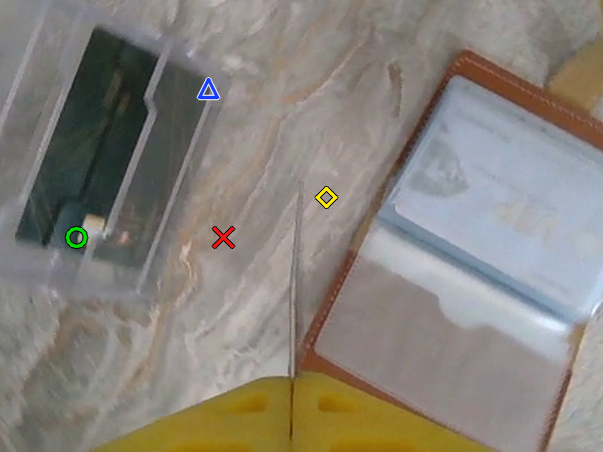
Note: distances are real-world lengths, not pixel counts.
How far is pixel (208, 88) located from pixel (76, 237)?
3.2 inches
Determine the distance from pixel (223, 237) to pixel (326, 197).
1.9 inches
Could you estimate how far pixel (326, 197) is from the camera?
10.1 inches
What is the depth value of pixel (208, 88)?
9.6 inches
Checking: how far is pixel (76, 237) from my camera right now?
8.8 inches
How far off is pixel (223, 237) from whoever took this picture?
10.1 inches
